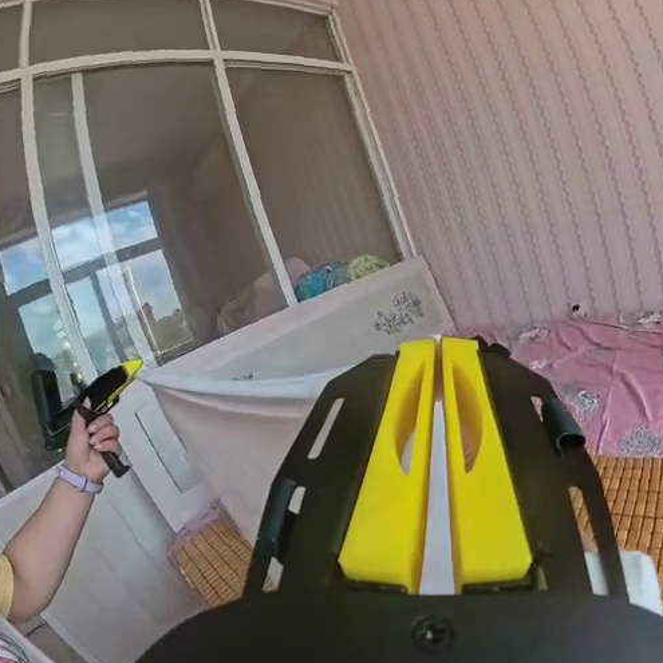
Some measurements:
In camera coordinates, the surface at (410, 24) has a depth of 1.63 metres.
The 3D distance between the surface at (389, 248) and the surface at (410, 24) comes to 1.29 metres.
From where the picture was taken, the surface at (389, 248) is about 2.12 metres away.
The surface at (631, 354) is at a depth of 1.03 metres.
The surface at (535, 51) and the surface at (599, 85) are 0.35 metres apart.
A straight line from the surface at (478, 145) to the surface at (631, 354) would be 1.24 metres long.
